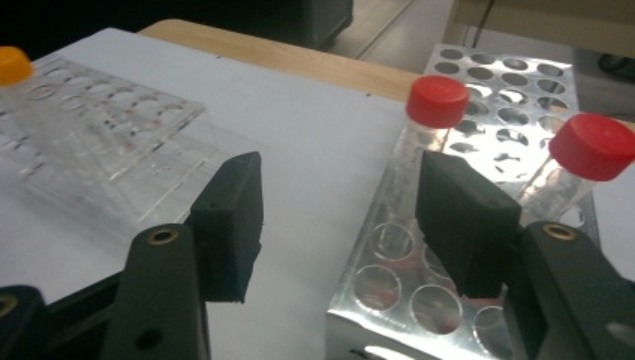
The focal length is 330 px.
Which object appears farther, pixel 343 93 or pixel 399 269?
pixel 343 93

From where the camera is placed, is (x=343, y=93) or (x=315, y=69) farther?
(x=315, y=69)

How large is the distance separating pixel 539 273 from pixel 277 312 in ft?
0.535

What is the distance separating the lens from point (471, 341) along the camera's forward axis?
0.384 feet

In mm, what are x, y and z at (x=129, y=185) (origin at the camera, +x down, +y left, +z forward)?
(4, 123, 212)

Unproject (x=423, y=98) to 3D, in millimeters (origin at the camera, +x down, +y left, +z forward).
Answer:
(-29, -38, 115)

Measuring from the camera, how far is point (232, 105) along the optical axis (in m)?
0.340

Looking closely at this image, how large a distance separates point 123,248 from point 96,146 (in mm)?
76

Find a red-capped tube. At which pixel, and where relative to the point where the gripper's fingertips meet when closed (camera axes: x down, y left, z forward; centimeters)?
(436, 105), offset (-3.2, -3.3, 0.1)

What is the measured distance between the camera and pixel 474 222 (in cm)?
7.5

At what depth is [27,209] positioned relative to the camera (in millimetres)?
251

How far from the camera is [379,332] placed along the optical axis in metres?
0.120

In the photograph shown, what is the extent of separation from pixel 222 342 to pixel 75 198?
17.4 centimetres

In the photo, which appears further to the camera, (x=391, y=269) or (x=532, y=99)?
(x=532, y=99)

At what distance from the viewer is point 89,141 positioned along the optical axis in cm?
19.8

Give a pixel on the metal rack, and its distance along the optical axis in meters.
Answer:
[515,96], 0.219 meters

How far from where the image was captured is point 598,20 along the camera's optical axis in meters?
1.120

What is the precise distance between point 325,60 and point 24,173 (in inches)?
13.72

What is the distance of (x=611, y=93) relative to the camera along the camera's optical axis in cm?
158.9
